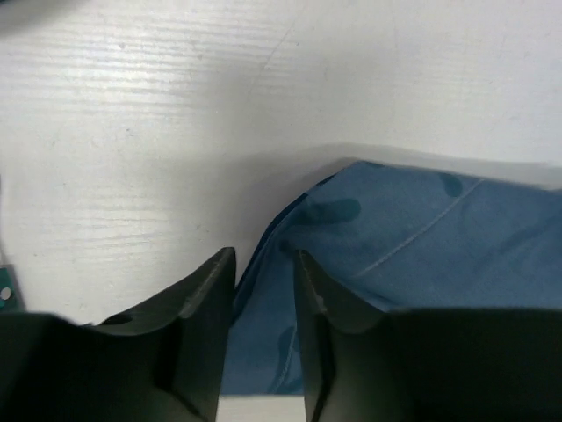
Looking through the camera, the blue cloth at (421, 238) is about 6.5 inches away.
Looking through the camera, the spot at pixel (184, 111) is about 6.3 inches away.
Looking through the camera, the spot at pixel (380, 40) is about 6.4 inches away.
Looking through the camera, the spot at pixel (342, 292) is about 3.9 inches away.
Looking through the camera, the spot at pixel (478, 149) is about 7.4 inches away.
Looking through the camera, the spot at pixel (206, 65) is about 6.1 inches away.
